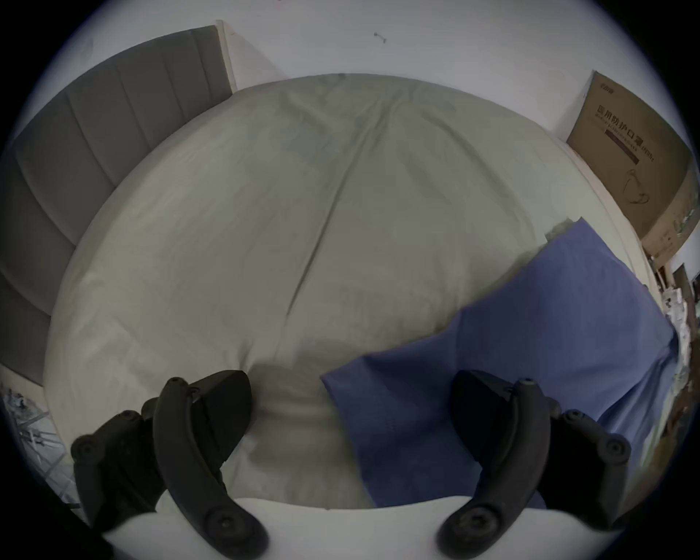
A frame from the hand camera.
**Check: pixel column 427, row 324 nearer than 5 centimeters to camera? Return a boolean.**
False

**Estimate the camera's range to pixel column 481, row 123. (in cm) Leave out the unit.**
22.3

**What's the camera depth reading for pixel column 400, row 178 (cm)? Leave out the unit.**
14.3

